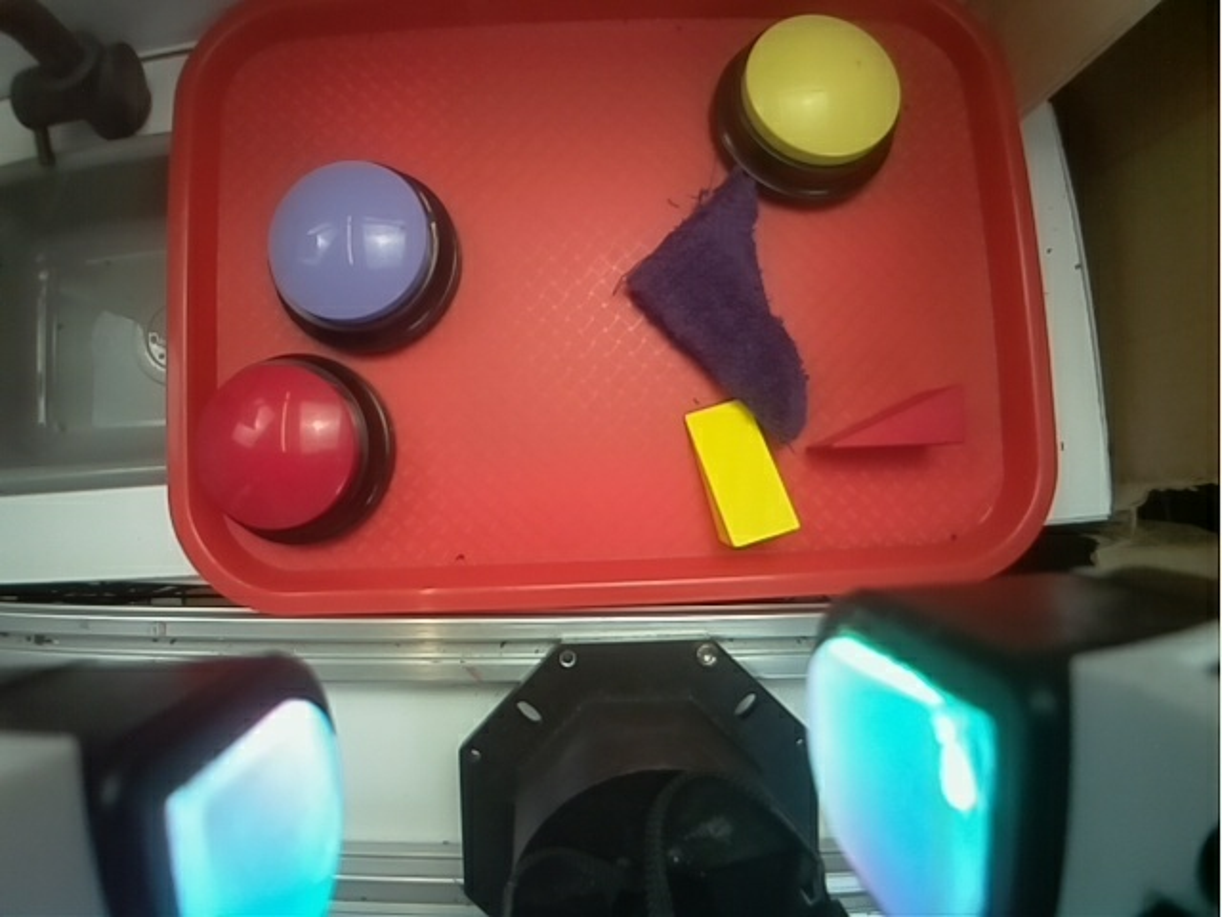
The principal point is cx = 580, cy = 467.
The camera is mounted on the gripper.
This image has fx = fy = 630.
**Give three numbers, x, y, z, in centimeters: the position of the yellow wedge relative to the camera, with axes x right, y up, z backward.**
(6.9, -0.2, -27.6)

